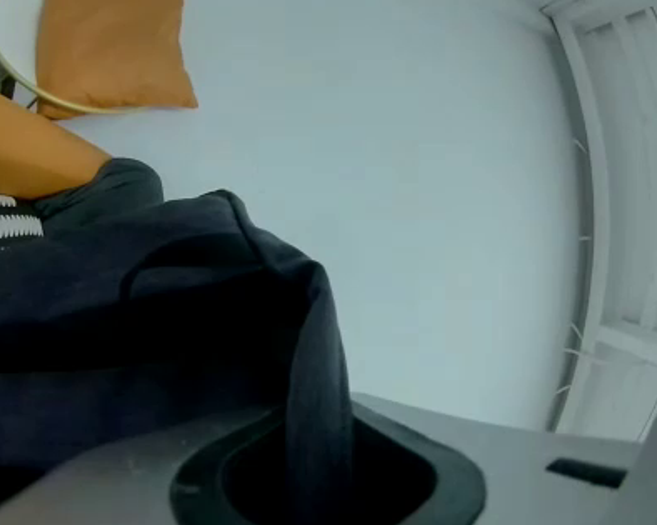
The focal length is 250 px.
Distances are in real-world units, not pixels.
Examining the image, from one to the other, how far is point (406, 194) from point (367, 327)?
48.3cm

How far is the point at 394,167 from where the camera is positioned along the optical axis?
0.807 metres

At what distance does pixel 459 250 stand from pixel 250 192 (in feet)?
2.637

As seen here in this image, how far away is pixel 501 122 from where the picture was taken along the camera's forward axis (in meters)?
0.925

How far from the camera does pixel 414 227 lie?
0.869 meters

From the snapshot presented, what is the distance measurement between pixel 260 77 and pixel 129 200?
50.1 centimetres

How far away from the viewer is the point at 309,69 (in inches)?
25.93

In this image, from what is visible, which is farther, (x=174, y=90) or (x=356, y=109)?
(x=356, y=109)

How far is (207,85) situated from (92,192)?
1.387 feet

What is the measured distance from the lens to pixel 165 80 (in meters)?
0.453

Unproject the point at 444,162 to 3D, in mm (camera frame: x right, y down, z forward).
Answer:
(431, -372, 865)

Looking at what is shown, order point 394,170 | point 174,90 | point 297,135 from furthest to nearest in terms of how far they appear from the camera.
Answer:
point 394,170 > point 297,135 > point 174,90

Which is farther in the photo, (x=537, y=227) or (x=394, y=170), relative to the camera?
(x=537, y=227)

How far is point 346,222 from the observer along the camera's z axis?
31.05 inches

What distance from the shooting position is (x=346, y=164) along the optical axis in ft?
2.478

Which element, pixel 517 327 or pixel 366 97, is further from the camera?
pixel 517 327

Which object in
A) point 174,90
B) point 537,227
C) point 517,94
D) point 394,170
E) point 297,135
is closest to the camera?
point 174,90

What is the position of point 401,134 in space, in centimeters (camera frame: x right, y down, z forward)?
(24.9, -43.6, 79.4)

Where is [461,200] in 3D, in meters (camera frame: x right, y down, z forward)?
(0.517, -0.242, 0.916)

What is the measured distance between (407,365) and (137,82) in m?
1.245

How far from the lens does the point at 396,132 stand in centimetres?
78.7

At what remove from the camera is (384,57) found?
28.31 inches

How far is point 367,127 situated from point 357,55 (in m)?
0.250
